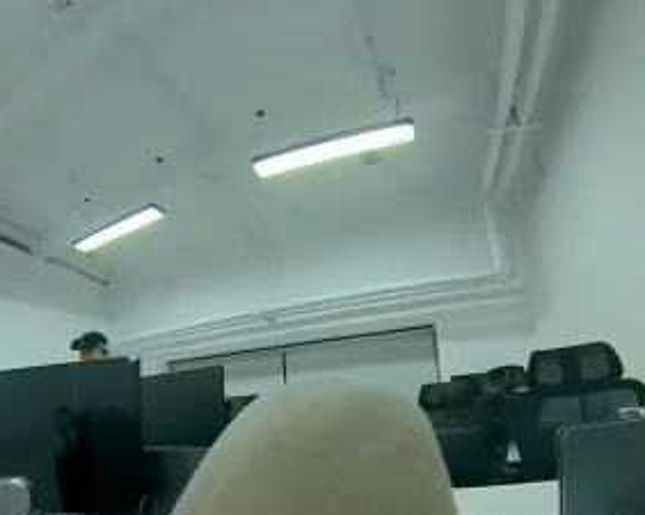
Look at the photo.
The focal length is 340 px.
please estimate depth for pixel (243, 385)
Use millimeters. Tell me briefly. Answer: The camera sees pixel (243, 385) at a depth of 4018 millimeters.
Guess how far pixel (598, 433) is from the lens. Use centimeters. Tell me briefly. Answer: Relative to the camera, pixel (598, 433) sits at a depth of 42.7 centimeters.
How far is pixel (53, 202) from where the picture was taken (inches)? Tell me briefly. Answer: From where the picture was taken, pixel (53, 202) is about 130.4 inches away.
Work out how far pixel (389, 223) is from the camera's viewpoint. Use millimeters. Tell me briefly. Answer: Pixel (389, 223) has a depth from the camera of 3800 millimeters.
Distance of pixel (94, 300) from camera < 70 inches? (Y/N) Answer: N
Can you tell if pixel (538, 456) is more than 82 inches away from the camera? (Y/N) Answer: N
